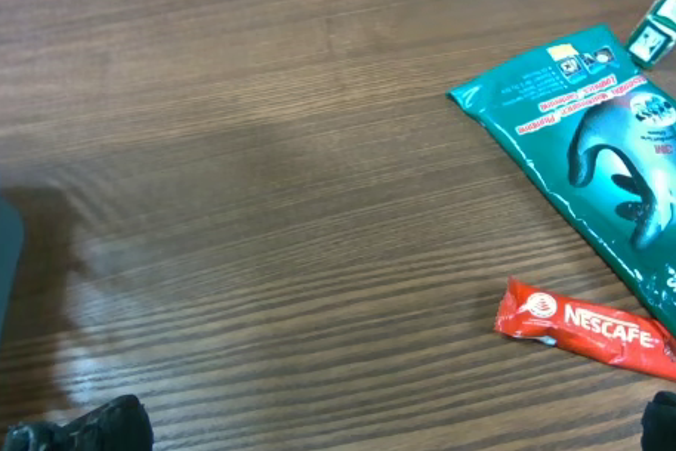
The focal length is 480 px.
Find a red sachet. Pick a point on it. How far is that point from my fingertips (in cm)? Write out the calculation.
Where the fingertips would meet: pixel (394, 420), depth: about 9.5 cm
Red sachet: pixel (623, 339), depth: about 24.4 cm
Ahead = object depth - fingertip depth = 24.4 - 9.5 = 14.9 cm
Right of the fingertips: about 11.5 cm
Down from the fingertips: about 1.1 cm
Straight-line distance = sqrt(ahead^2 + right^2 + down^2) = sqrt(14.9^2 + 11.5^2 + 1.1^2) = 18.9 cm
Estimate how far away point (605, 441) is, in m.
0.227
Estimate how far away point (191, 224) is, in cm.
28.1
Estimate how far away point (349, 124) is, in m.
0.322
